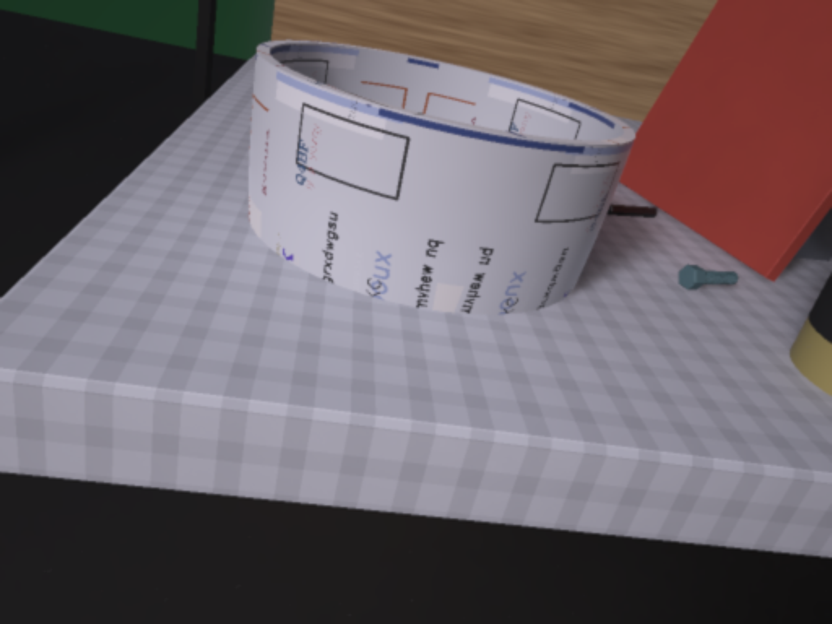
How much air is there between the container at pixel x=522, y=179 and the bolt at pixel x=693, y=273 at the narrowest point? 46 millimeters
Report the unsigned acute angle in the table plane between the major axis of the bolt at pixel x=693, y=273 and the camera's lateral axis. 23 deg
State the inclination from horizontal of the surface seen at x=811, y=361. 90 deg
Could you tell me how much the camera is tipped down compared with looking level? 27 deg
